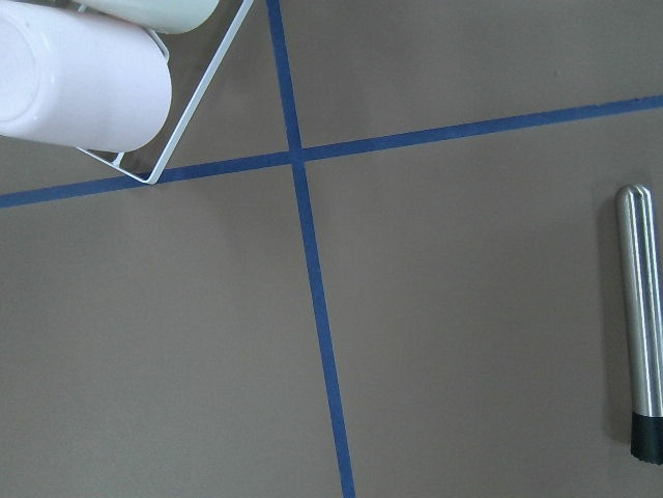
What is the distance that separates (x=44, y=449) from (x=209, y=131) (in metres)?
0.281

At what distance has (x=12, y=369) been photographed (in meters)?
0.373

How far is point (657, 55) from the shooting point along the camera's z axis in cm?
36.6

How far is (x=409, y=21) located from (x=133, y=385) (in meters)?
0.350

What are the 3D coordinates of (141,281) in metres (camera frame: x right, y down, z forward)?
(-0.147, 0.023, 0.371)

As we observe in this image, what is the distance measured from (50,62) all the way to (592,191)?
0.363m

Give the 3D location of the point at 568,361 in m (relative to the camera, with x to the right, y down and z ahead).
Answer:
(0.186, 0.086, 0.378)

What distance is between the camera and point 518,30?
364 mm

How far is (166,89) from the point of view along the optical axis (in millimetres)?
271

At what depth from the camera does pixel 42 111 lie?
0.209 metres

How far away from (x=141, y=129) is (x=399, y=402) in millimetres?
269

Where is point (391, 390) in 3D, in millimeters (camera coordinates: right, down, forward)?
(46, 109, 378)

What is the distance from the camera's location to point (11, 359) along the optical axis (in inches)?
14.68

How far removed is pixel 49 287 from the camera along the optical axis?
1.214 ft

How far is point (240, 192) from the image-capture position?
36.8cm

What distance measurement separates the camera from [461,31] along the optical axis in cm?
36.4

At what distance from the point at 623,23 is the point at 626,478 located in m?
0.357

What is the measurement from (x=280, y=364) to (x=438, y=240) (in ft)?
0.513
